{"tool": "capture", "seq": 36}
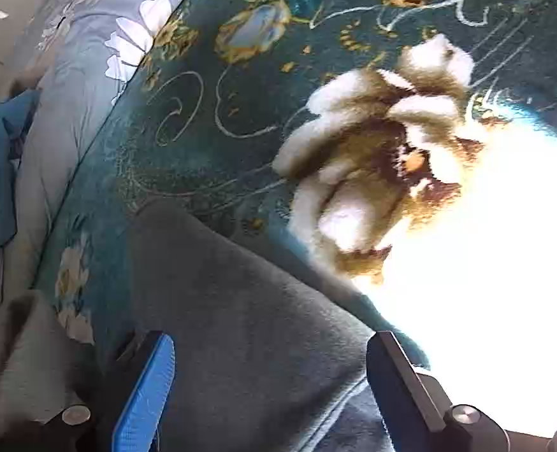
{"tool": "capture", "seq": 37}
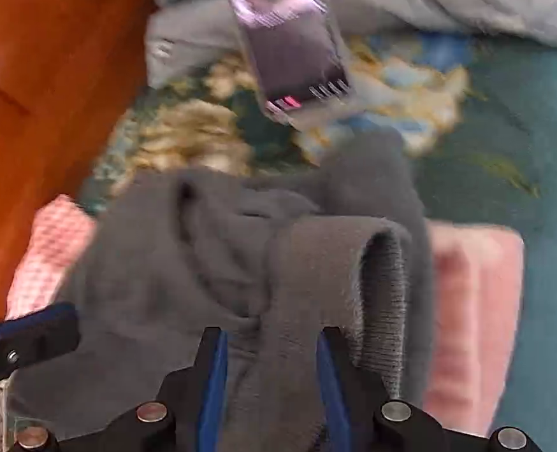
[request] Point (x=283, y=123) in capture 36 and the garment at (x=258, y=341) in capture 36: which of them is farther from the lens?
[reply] point (x=283, y=123) in capture 36
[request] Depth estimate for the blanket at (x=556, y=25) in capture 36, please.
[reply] roughly 159 millimeters
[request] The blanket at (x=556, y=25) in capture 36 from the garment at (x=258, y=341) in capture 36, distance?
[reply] roughly 238 millimeters
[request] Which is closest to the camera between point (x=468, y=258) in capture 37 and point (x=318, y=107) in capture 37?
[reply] point (x=468, y=258) in capture 37
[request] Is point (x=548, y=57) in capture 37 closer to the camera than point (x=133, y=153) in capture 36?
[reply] yes
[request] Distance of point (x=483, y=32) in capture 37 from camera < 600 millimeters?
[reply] yes
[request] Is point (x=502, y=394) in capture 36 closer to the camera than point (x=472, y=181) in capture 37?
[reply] yes
